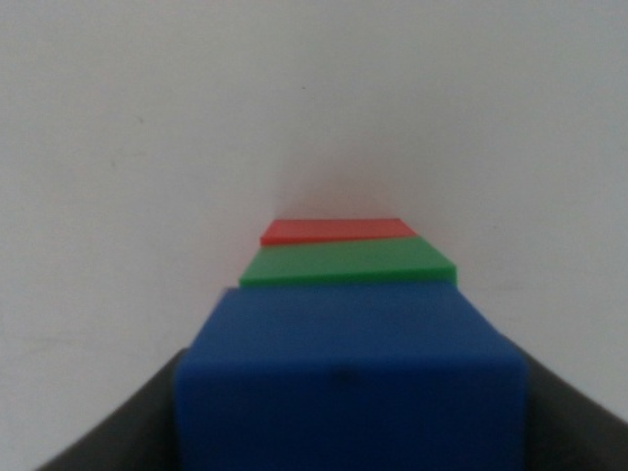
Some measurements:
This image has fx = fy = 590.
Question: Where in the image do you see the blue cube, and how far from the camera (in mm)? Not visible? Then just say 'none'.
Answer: (349,380), 93 millimetres

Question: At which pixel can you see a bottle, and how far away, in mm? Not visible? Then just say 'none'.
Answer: none

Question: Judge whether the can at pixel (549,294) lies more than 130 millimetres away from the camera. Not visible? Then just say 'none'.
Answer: none

